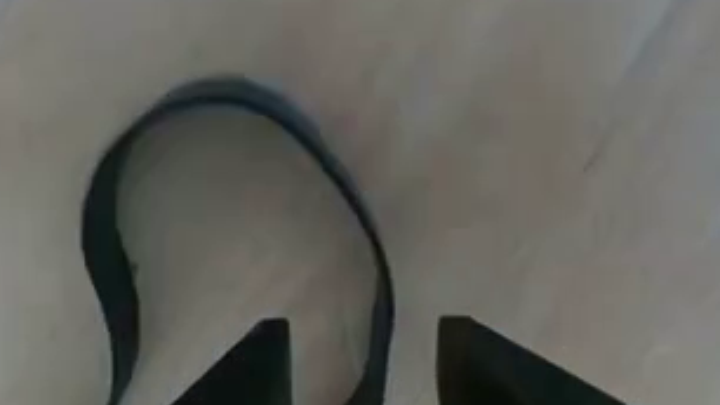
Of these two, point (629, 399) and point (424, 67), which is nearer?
point (424, 67)

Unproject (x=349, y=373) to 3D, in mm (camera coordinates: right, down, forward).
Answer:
(-2, 30, 134)

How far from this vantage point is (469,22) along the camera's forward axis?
4.60 inches

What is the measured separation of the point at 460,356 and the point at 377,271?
1.41 inches

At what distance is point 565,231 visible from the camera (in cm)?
12.9

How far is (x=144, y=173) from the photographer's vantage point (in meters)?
0.119

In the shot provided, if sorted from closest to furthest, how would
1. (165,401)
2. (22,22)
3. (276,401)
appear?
(276,401)
(22,22)
(165,401)

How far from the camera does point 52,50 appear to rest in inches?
4.38

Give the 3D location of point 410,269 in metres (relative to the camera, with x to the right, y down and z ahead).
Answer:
(0.008, 0.011, 0.129)

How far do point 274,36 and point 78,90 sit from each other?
3.1 cm

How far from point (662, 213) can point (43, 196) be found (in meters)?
0.101

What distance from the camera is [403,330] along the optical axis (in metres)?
0.132

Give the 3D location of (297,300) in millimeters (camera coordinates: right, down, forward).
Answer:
(-11, 16, 128)

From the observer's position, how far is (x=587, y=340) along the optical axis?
0.446 feet

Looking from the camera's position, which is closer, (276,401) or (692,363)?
(276,401)

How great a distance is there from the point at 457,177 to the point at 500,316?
2.6cm

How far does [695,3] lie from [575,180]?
31 mm

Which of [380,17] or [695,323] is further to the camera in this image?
[695,323]

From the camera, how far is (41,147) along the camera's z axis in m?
0.116

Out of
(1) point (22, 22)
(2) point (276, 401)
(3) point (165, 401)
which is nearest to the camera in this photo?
(2) point (276, 401)

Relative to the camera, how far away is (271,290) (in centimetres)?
12.7

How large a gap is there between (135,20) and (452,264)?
64 mm

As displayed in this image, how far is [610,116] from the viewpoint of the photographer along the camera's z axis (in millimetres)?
124
